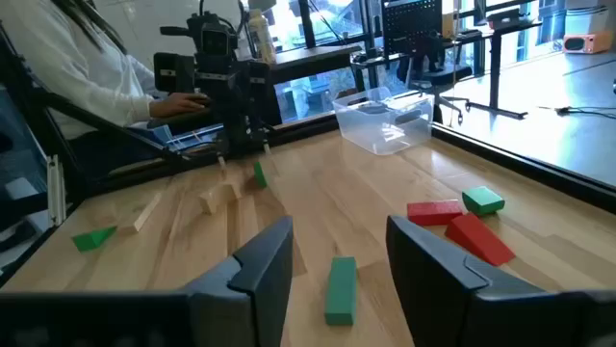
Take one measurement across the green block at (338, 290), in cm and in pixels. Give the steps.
Real span ≈ 2.6 cm
Opposite edges: (327, 290), (355, 290)
Apparent span = 355 - 327 = 28 px
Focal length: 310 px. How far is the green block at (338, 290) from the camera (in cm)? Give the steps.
Distance from the camera = focal length × real span / apparent span = 310 × 2.6 / 28 = 28.8 cm
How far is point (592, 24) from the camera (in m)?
3.641
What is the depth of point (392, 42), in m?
2.073
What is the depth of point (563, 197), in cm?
37.1
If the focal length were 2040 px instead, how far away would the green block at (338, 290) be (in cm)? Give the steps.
Distance from the camera = focal length × real span / apparent span = 2040 × 2.6 / 28 = 189.4 cm
